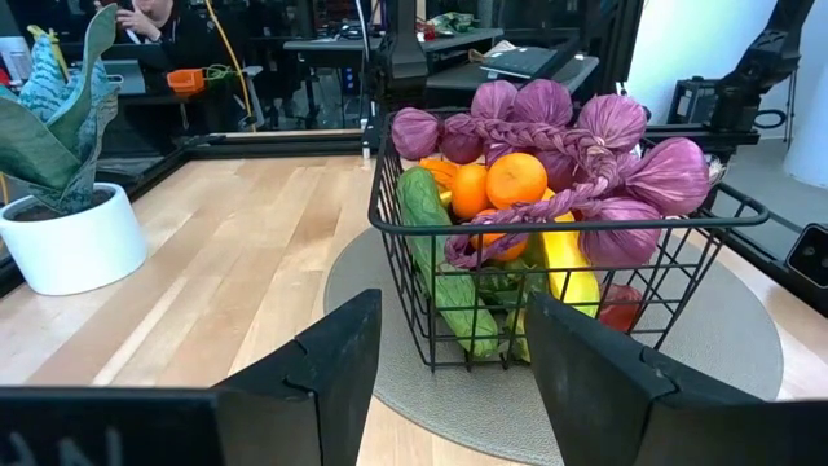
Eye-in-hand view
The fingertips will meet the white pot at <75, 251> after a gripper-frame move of 315 mm left, 82 mm down and 243 mm forward.
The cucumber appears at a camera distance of 267 mm.
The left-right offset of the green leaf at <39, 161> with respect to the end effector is 318 mm left.
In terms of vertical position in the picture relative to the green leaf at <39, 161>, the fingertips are further down.
